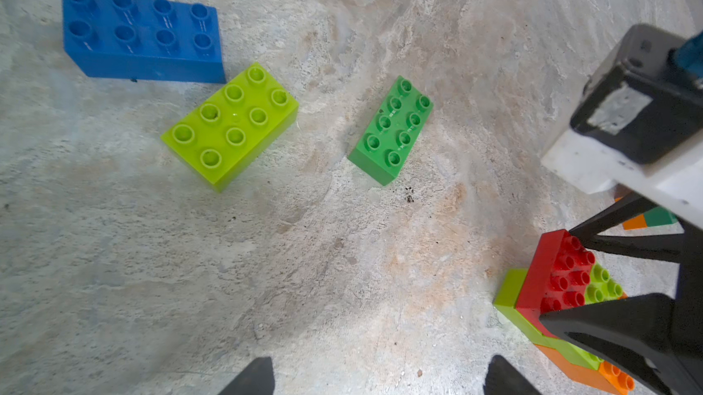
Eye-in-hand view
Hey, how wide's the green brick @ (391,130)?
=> About 3.0 cm
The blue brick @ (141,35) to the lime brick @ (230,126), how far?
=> About 5.5 cm
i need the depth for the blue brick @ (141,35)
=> About 13.3 cm
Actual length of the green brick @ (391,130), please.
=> About 6.5 cm
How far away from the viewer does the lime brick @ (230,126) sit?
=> About 14.1 cm
